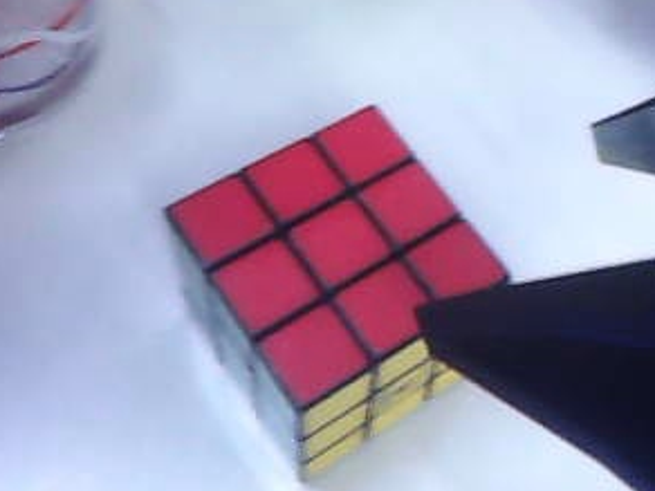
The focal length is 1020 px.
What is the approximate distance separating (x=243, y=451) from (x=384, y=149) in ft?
0.281

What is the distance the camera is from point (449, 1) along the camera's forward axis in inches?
13.25

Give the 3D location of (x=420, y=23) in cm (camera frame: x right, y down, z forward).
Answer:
(3.0, -7.3, 33.2)

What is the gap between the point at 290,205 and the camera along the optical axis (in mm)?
234

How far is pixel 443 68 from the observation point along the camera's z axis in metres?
0.323

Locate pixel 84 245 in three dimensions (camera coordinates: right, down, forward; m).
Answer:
(-0.066, 0.000, 0.292)

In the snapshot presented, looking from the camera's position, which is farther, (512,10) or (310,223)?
(512,10)

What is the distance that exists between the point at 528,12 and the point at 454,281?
0.145 meters

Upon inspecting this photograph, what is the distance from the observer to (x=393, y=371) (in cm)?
22.7

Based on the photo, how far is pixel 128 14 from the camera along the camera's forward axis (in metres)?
0.330

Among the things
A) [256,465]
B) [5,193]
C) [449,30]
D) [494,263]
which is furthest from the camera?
[449,30]

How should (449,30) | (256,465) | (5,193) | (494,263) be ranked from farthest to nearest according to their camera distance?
(449,30) → (5,193) → (256,465) → (494,263)

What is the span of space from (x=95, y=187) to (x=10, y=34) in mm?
49

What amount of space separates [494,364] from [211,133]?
0.165 metres

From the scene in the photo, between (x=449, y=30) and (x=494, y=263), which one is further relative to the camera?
(x=449, y=30)

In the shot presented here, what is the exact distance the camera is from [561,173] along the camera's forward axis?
30.6 centimetres

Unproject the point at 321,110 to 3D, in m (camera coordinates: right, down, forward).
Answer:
(-0.002, -0.041, 0.315)

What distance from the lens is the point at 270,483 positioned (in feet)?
0.859

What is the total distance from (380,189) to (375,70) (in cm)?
9.7

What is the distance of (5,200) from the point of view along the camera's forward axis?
0.298 meters

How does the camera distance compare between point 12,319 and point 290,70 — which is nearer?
point 12,319

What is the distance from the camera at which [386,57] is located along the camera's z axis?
325 millimetres

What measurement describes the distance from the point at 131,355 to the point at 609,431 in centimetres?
15.7
